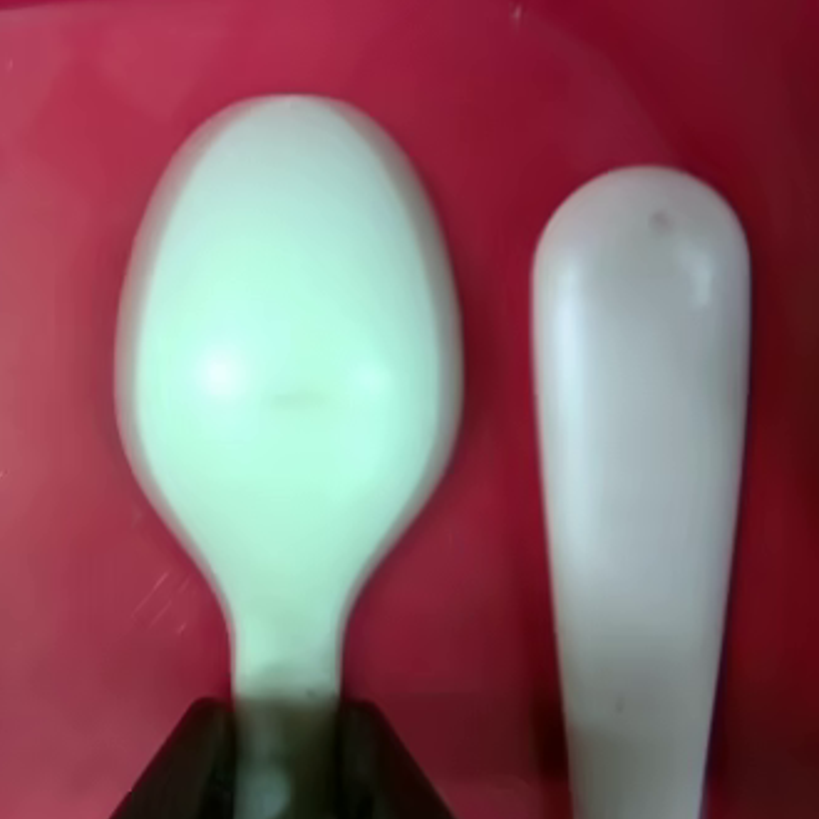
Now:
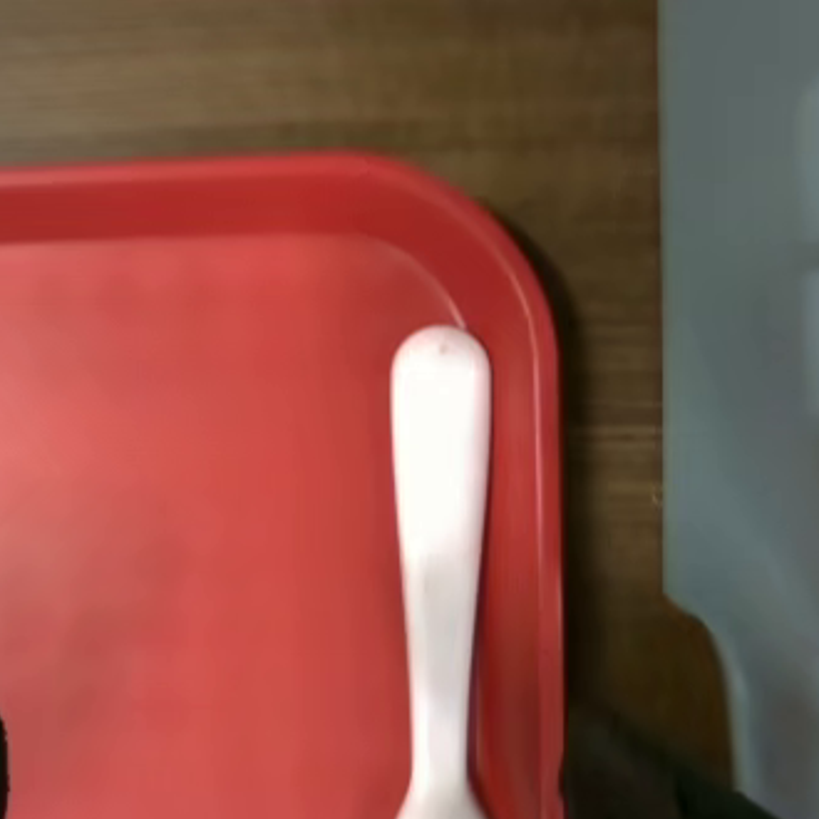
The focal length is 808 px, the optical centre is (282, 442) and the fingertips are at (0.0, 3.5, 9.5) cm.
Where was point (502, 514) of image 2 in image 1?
[777, 588]
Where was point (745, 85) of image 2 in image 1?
out of view
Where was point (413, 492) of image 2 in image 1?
[586, 514]
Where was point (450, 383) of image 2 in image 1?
[669, 288]
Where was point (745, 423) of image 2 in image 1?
out of view
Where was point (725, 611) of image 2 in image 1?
out of view
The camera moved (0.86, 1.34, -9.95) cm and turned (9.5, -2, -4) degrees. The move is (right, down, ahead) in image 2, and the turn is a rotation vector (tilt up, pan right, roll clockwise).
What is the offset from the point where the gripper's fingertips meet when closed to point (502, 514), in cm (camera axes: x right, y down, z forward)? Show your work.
Match in image 1: (777, 588)
Lens distortion: small
Without the rotation = (777, 588) rotated by (-9.5, 2, 4) degrees = (826, 776)
Parallax in x = 826 - 502 = 324 px
Pixels from centre = 826 - 282 = 544 px
Depth = (focal length · move right - pixels from centre · move ahead) / parallax = (808 · 0.86 - 544 · (-9.95)) / 324 = (694.88 - (-5412.8)) / 324 = 6107.68 / 324 = 18.9 cm
Right of the camera = (x - centre x) · depth / focal length = (502 - 282) · 18.9 / 808 = 5.1 cm
Down from the camera = (y - centre y) · depth / focal length = (514 - 442) · 18.9 / 808 = 1.7 cm
Offset = (right, down, depth) - fingertips = (5.1, 1.7, 18.9) - (0.0, 3.5, 9.5) = (5.1, -1.8, 9.4) cm
Is that point where the fingertips would close? no
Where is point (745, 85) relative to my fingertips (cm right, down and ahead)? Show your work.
Match in image 1: out of view, so can't triangulate
Depth by eye ≈ 15.1 cm
Right of the camera ≈ 8.8 cm
Down from the camera ≈ -6.8 cm
Offset = (right, down, depth) - fingertips = (8.8, -6.8, 15.1) - (0.0, 3.5, 9.5) = (8.8, -10.3, 5.6) cm
Is that point where the fingertips would close? no
